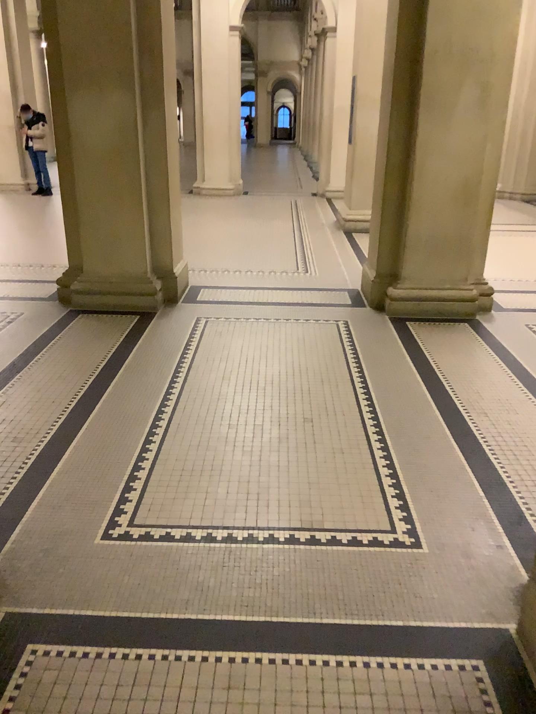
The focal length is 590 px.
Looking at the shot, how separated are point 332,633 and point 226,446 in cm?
120

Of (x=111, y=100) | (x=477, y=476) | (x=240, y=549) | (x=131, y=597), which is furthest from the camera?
(x=111, y=100)

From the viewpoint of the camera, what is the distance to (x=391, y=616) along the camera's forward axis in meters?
1.91

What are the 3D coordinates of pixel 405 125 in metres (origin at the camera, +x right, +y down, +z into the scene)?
(1.06, -1.71, 4.53)

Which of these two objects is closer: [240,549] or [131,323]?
[240,549]

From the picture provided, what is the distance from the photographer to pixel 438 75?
4.38 m

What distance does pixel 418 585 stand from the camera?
6.66 feet

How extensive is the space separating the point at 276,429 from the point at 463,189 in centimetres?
271

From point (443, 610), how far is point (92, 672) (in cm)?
110

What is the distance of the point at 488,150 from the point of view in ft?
14.8

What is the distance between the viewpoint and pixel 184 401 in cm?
334

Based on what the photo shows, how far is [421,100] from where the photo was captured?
14.6 feet

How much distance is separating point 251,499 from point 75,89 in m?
3.49

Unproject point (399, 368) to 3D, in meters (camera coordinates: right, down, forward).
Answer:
(0.86, 0.12, 3.84)

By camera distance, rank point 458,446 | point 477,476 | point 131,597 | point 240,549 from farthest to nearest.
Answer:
point 458,446
point 477,476
point 240,549
point 131,597

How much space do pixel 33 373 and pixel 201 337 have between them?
1.18m

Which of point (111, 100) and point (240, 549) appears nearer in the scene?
point (240, 549)

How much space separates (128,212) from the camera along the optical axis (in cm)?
482

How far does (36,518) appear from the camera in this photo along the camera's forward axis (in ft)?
7.66

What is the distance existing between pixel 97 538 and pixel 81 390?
54.0 inches

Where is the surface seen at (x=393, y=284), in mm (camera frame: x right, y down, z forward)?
(1054, -538, 4926)

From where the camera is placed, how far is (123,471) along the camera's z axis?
267 cm

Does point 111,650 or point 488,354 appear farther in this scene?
point 488,354
